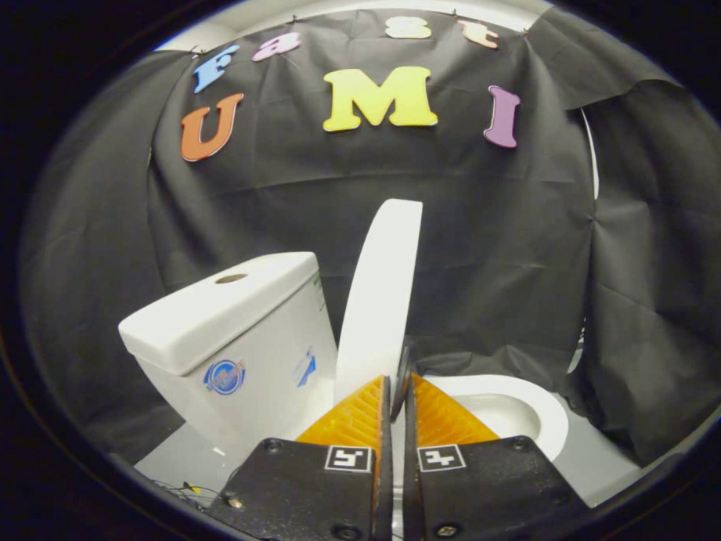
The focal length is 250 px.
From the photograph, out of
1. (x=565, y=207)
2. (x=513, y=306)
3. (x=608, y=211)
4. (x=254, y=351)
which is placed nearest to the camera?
(x=254, y=351)

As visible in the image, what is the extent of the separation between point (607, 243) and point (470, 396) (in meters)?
0.755

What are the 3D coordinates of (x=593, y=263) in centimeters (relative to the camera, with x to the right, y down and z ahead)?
(85.7, -4.1, 63.9)

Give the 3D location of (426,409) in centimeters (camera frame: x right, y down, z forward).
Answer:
(2.8, 7.3, 9.6)

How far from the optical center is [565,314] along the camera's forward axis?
0.766 metres

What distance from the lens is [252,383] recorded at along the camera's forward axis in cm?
23.9

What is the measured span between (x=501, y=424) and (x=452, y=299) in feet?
2.071

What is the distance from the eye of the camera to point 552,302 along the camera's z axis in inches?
31.31

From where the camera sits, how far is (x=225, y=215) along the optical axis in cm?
90.0

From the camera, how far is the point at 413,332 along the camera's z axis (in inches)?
40.07

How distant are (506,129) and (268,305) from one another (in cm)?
97.4

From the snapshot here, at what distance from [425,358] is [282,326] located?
0.892m

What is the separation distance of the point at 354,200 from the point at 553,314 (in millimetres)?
951

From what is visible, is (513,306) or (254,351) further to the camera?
(513,306)

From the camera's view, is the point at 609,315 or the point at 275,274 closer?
the point at 275,274

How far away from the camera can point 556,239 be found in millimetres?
732

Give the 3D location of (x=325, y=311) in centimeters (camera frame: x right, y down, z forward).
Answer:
(-7.4, 9.6, 51.5)

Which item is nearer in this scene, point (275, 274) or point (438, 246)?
point (275, 274)

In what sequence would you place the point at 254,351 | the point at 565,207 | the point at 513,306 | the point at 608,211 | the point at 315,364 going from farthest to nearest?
the point at 513,306 → the point at 565,207 → the point at 608,211 → the point at 315,364 → the point at 254,351

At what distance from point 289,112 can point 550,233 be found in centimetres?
112.2

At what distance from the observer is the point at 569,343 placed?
0.772 meters

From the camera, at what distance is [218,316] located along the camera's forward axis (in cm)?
20.9

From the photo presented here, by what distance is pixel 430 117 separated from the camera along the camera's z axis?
2.297 ft
